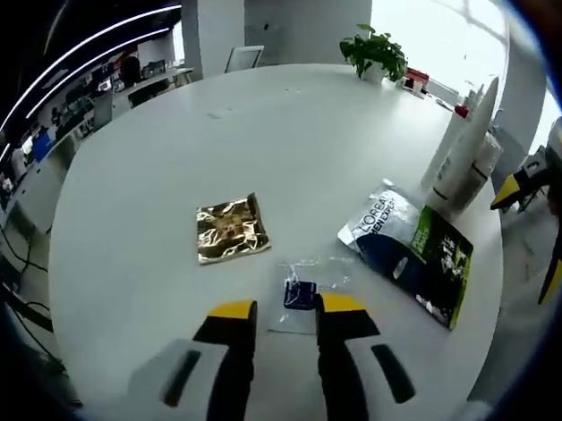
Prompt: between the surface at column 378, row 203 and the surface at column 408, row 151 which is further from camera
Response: surface at column 408, row 151

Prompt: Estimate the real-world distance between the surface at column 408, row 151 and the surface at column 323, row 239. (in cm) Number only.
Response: 25.1

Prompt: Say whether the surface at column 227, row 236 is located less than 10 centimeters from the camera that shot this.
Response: no

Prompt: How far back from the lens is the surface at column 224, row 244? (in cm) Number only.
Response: 15.9

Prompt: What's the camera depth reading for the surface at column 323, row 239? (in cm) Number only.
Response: 16.2

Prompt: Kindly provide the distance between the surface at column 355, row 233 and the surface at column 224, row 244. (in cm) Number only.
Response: 11.8

